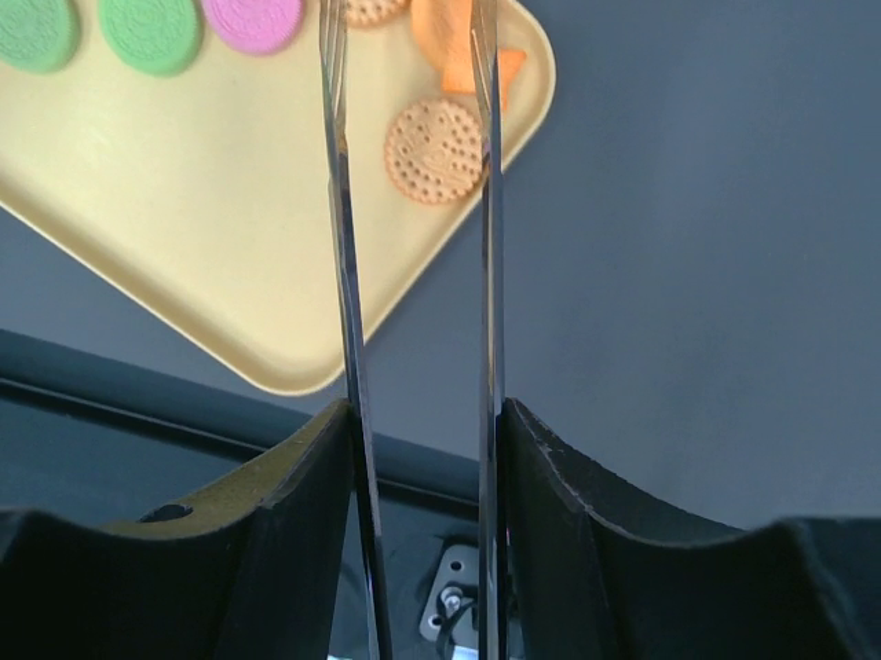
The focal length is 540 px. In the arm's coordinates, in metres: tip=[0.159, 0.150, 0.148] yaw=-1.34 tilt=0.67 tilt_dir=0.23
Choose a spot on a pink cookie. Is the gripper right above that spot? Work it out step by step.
Pink cookie: pixel (252, 26)
Spot straight below the gripper: (430, 319)
Offset right in the picture ~ -0.081 m
Offset up in the picture ~ 0.136 m
Picture right, in the arm's axes = (cos(yaw), sin(yaw)) = (cos(-1.34), sin(-1.34)) = (0.229, -0.973)
Picture up, in the arm's axes = (-sin(yaw), cos(yaw)) = (0.973, 0.229)
Move = offset right * picture right + offset up * picture up = -0.081 * (0.229, -0.973) + 0.136 * (0.973, 0.229) = (0.114, 0.110) m
Goal = tip + move = (0.159, 0.150) + (0.114, 0.110) = (0.273, 0.260) m
Distance to move = sqrt(0.114**2 + 0.110**2) = 0.158 m
Lined up (within 0.02 m)? 0.158 >= 0.02, so no
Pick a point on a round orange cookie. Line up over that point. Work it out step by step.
Round orange cookie: pixel (432, 143)
Spot straight below the gripper: (430, 319)
Offset right in the picture ~ 0.001 m
Offset up in the picture ~ 0.086 m
Picture right, in the arm's axes = (cos(yaw), sin(yaw)) = (cos(-1.34), sin(-1.34)) = (0.229, -0.973)
Picture up, in the arm's axes = (-sin(yaw), cos(yaw)) = (0.973, 0.229)
Move = offset right * picture right + offset up * picture up = 0.001 * (0.229, -0.973) + 0.086 * (0.973, 0.229) = (0.084, 0.019) m
Goal = tip + move = (0.159, 0.150) + (0.084, 0.019) = (0.243, 0.169) m
Distance to move = sqrt(0.084**2 + 0.019**2) = 0.086 m
Lined up before the move (within 0.02 m)? 0.086 >= 0.02, so no
